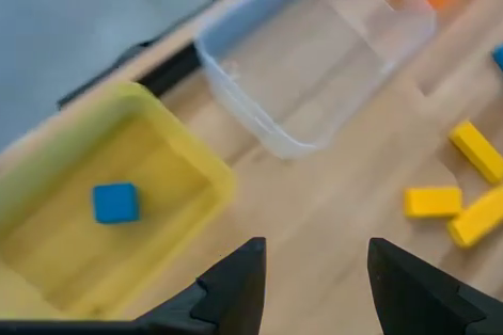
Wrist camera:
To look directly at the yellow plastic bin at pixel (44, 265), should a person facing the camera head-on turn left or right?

right

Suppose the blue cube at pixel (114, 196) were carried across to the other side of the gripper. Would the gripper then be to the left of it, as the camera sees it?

yes

